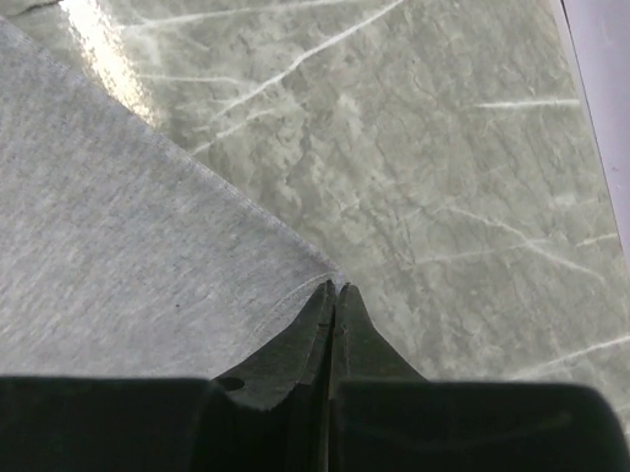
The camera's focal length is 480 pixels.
**Question:** Please report the distance between the lens and the spot at pixel <360, 168>. Roughly is fine. Tell me briefly.
**Answer:** Around 22 centimetres.

**Question:** how far away is the spot at pixel <6, 58> from the spot at pixel <492, 0>
Roughly is fine. Tell me briefly.
**Answer:** About 21 centimetres apart.

**Question:** Tell me how far into the scene the spot at pixel <18, 236> sits, measured from the camera. Roughly is fine. Tell me briefly.
**Answer:** About 19 centimetres.

**Question:** Calculate the distance from the spot at pixel <18, 236> to the spot at pixel <360, 168>. Roughly is fine. Tell me briefly.
**Answer:** Somewhere around 14 centimetres.

**Question:** ok so the spot at pixel <453, 88> and the spot at pixel <6, 58>, which one is further away from the camera in this shot
Answer in a sentence.
**Answer:** The spot at pixel <453, 88> is further.

**Question:** Any idea how far the spot at pixel <448, 344> is from the spot at pixel <382, 121>? Roughly is fine. Answer in a sentence.
**Answer:** It comes to 12 centimetres.

**Question:** distance camera the spot at pixel <448, 344>
Roughly is fine. Tell me briefly.
**Answer:** Looks like 24 centimetres.

